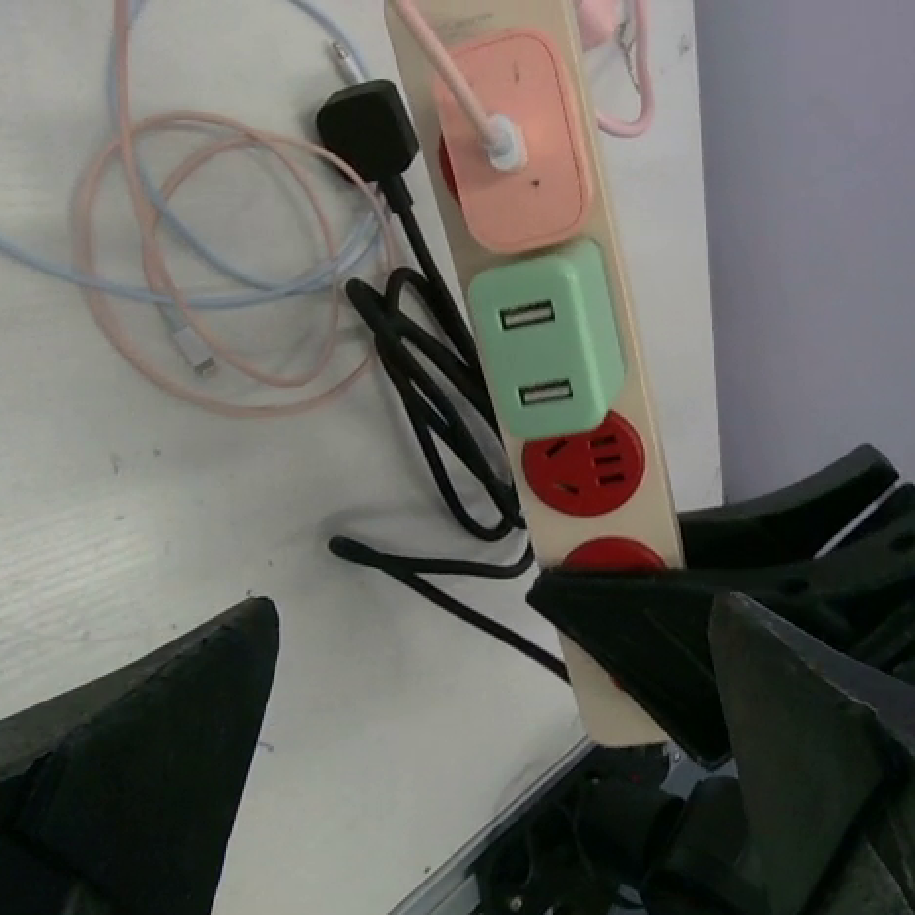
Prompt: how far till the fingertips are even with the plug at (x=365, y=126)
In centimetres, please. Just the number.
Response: 23.6

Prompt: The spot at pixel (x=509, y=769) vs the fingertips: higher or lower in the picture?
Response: lower

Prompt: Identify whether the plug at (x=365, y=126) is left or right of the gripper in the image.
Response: left

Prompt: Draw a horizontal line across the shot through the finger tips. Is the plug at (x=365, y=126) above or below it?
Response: above

